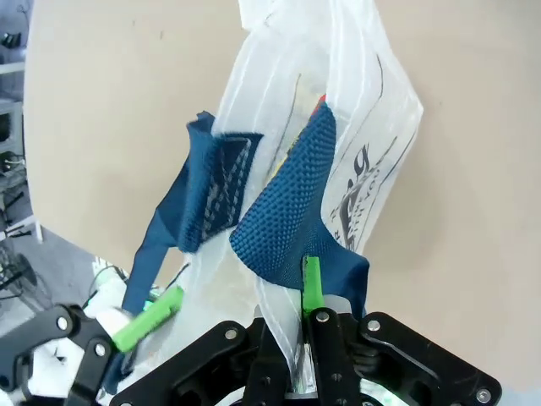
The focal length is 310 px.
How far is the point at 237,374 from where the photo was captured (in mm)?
97

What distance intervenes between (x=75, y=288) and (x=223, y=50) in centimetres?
250.7

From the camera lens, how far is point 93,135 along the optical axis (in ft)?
1.432

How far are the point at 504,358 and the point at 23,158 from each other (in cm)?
271.4

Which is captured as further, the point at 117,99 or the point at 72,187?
the point at 72,187

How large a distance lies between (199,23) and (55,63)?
0.314m

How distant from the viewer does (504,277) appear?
0.337m

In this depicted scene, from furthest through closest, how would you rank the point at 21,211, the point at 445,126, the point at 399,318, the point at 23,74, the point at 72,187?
the point at 21,211 → the point at 23,74 → the point at 72,187 → the point at 399,318 → the point at 445,126

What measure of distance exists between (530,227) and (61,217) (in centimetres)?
82.4

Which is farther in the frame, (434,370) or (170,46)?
(170,46)

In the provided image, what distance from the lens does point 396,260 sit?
37.4 cm

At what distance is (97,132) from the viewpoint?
432mm

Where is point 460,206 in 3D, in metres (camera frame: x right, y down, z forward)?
(0.232, -0.003, 0.325)

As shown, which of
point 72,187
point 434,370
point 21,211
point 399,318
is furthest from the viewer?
point 21,211

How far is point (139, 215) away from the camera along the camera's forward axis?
1.525ft

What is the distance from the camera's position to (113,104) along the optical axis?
40.4 cm

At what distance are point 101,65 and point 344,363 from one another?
0.498m

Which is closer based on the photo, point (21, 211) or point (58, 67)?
point (58, 67)

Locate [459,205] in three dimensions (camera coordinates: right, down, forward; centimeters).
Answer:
(23.0, -0.4, 32.5)

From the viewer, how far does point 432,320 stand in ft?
1.283

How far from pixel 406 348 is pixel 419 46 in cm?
31.8

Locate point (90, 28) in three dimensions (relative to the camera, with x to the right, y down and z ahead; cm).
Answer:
(-29.1, -29.2, 36.8)

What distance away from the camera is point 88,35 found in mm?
374
